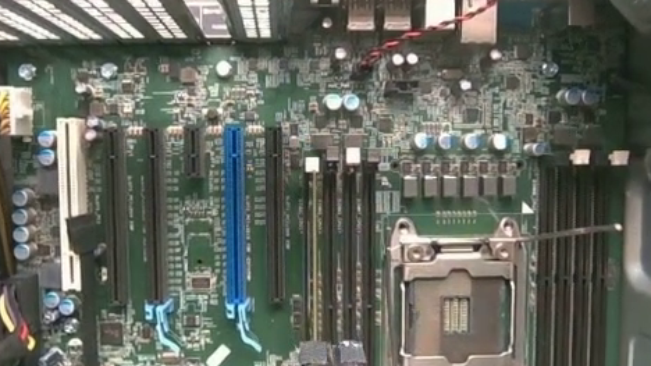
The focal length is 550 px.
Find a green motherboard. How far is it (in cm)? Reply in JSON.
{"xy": [253, 173], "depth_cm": 28.8}
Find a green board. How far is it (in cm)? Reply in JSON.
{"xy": [170, 89], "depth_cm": 28.4}
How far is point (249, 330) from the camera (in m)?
0.291
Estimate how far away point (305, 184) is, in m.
0.287
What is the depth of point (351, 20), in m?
0.269
